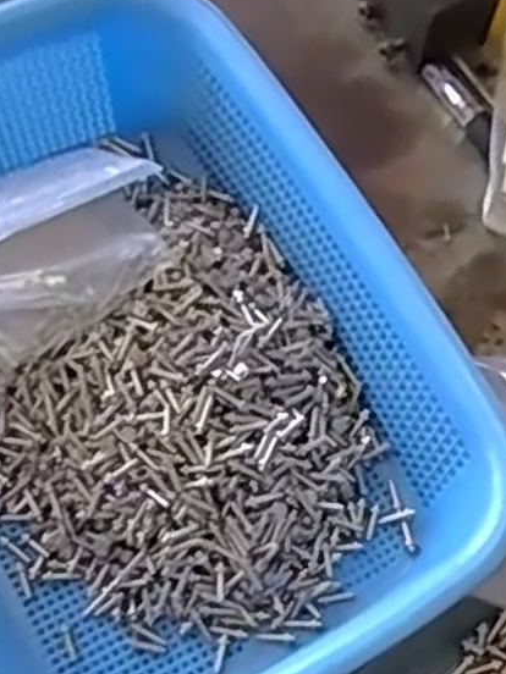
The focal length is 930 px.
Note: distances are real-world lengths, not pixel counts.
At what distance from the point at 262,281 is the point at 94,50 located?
0.392ft

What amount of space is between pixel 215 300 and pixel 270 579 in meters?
0.114

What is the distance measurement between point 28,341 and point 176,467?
84 millimetres

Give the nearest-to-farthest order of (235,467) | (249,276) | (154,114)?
(235,467) < (249,276) < (154,114)

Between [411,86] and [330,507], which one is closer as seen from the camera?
[330,507]

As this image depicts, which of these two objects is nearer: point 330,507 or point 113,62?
point 330,507

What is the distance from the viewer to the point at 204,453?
1.150 feet

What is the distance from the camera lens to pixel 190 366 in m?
0.359

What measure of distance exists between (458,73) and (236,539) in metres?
0.245

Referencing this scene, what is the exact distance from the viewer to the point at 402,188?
43.2 centimetres

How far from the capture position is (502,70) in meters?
0.448

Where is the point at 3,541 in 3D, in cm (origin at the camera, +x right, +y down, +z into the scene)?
(-10.0, 8.2, 36.4)

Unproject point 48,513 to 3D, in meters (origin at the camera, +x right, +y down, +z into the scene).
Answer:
(-0.081, 0.070, 0.361)

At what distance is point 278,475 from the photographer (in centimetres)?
35.3

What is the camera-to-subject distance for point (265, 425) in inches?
14.09

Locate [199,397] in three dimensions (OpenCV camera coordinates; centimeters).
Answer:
(-2.0, 2.4, 35.6)

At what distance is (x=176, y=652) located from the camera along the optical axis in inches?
13.52

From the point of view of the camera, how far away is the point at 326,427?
1.220ft

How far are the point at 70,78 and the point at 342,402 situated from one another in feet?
0.599

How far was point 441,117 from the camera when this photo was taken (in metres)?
0.458

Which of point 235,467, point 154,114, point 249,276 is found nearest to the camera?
point 235,467

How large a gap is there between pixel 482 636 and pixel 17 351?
0.713 ft
